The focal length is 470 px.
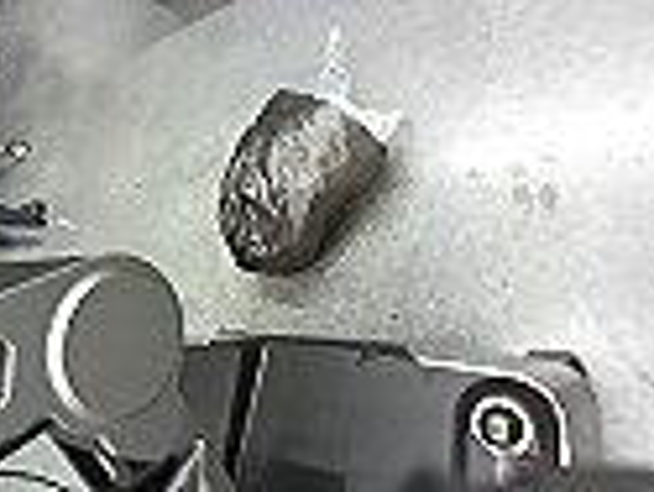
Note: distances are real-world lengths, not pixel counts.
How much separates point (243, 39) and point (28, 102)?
1.18 m

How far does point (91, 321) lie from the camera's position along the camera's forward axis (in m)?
0.31

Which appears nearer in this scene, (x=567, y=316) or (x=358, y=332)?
(x=567, y=316)

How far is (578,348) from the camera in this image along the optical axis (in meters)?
0.72

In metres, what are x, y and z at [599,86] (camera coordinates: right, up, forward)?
(0.427, 0.252, 0.779)

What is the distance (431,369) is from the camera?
0.55 metres

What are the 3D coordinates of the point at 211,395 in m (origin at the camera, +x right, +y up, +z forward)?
(-0.174, -0.226, 0.704)

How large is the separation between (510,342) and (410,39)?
24.38 inches

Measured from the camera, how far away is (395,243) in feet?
2.94

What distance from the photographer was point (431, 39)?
3.109 ft

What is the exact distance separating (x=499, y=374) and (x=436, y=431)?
0.09 meters

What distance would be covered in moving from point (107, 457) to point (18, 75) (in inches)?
87.12

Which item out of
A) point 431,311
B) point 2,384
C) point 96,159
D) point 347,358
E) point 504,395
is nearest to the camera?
point 2,384

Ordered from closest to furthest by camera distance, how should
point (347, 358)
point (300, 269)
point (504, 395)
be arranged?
point (504, 395)
point (347, 358)
point (300, 269)

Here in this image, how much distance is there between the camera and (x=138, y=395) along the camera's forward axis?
333 millimetres

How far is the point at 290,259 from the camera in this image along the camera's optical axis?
861mm

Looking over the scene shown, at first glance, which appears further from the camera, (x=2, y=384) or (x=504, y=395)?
(x=504, y=395)

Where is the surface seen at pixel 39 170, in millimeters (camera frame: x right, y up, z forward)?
(-1076, 285, 1694)

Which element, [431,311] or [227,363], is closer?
[227,363]

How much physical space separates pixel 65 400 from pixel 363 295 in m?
0.66

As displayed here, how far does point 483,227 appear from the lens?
0.82 meters

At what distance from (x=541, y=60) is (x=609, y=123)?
0.526ft

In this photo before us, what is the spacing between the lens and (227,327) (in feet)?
3.50
